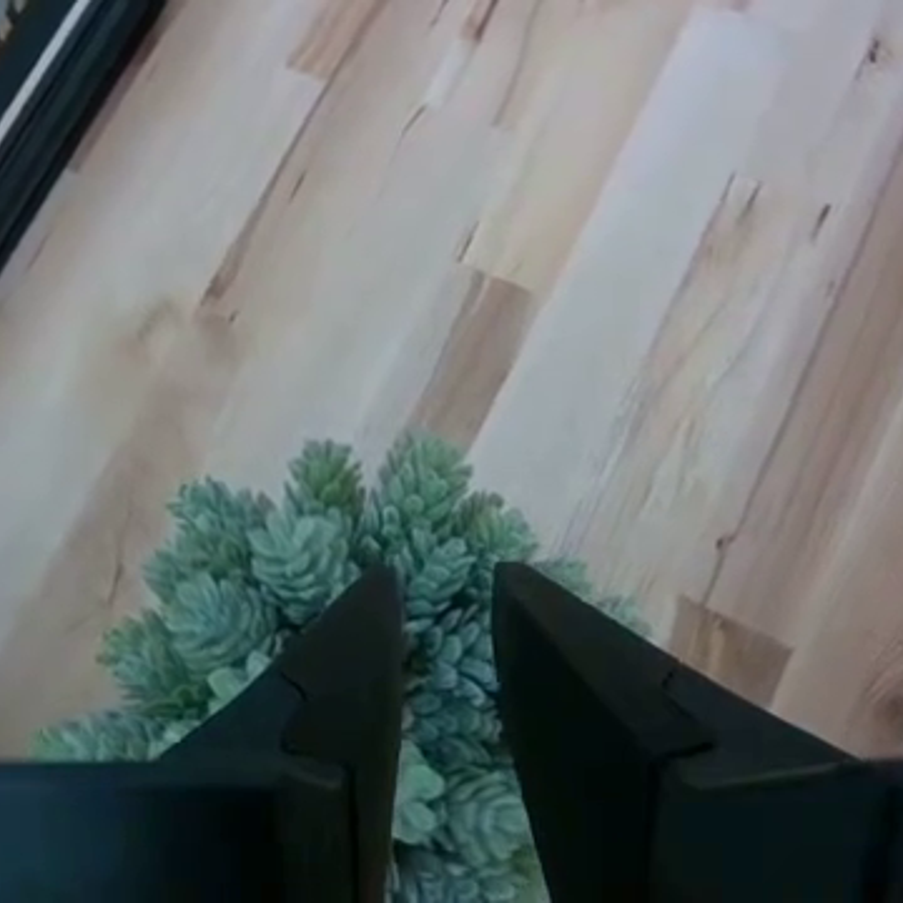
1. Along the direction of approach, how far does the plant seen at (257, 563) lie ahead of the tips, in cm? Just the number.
6.5
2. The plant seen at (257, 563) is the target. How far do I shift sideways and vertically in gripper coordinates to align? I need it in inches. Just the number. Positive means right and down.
-1.4, 1.1
